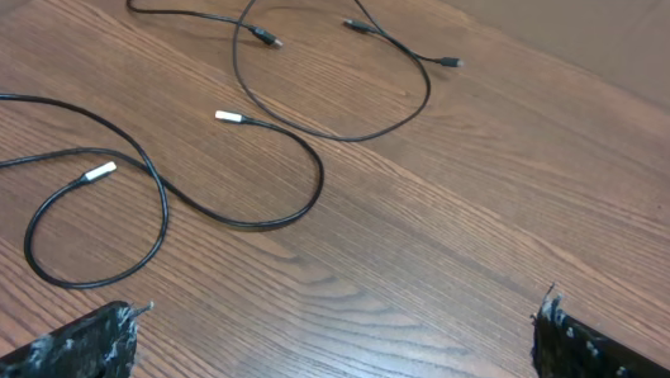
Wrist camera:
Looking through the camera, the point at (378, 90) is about 21.5 in away.
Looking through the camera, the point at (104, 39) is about 19.8 in away.
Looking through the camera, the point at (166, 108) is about 18.3 in away.
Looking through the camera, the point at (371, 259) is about 16.3 in away.
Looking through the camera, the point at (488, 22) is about 27.1 in away.
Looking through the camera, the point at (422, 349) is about 14.8 in away.
